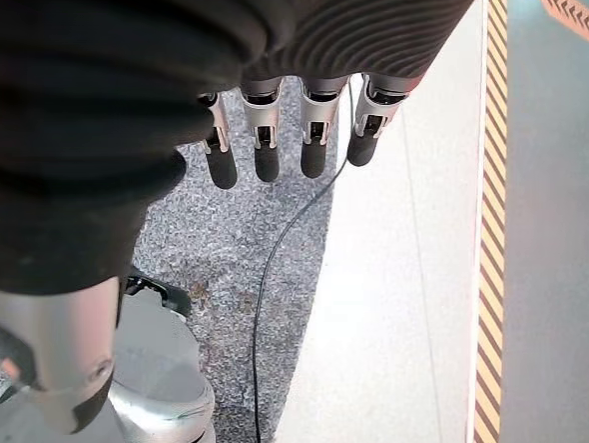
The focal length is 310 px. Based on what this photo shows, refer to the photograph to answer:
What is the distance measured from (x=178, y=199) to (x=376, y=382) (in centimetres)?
52.0

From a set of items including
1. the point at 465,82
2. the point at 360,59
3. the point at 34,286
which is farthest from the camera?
the point at 465,82

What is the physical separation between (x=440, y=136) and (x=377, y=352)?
564mm

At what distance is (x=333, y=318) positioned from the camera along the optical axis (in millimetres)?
617

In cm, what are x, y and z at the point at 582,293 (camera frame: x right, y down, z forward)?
(81.3, 20.4, 90.5)

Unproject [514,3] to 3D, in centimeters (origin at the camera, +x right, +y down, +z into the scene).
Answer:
(72.9, -72.0, 111.5)

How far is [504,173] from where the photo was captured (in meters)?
0.898

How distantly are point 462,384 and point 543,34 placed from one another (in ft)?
3.867

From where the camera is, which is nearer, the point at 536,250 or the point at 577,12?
the point at 536,250

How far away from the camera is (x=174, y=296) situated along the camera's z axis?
495mm

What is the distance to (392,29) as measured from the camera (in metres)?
0.083

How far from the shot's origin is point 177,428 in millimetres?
186

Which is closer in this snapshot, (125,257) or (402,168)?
(125,257)

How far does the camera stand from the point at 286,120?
2.202 ft

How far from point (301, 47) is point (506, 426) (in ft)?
3.132

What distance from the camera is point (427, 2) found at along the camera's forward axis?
0.075m

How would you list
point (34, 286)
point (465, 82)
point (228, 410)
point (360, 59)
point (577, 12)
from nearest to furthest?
point (34, 286), point (360, 59), point (228, 410), point (465, 82), point (577, 12)

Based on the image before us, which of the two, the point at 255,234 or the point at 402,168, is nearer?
the point at 255,234

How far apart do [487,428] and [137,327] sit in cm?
81.0

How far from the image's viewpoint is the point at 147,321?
279mm

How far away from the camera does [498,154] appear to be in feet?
2.978

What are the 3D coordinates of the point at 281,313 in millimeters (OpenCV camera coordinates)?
(-24, 171, 575)

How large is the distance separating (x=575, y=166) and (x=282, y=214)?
985mm
